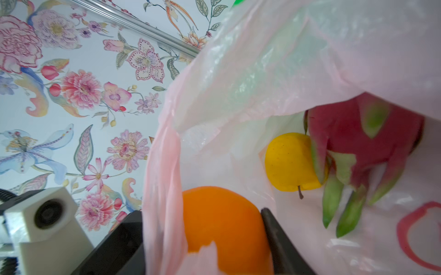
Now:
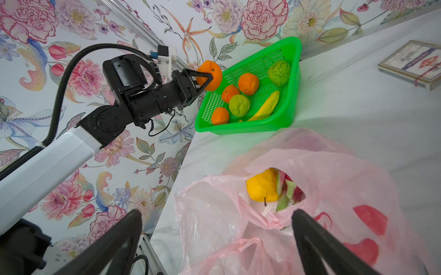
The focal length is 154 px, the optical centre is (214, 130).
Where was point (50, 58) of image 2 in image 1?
[45, 81]
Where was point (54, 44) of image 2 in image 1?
[44, 65]
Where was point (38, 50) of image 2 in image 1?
[32, 76]
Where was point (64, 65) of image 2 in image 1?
[60, 83]
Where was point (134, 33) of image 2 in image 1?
[117, 26]
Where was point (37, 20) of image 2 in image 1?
[22, 46]
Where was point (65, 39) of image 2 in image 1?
[52, 56]
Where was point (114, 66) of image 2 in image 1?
moved
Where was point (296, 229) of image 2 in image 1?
on the gripper
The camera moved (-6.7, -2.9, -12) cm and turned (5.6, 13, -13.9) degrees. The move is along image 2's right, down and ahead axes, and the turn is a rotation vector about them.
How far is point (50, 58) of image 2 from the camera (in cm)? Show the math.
In image 1: (45, 81)
Lens distortion: small, but non-square pixels can throw off triangulation
Estimated depth ≈ 51.9 cm
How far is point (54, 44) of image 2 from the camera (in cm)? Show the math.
In image 1: (44, 65)
Lens distortion: small, but non-square pixels can throw off triangulation
Estimated depth ≈ 52.5 cm
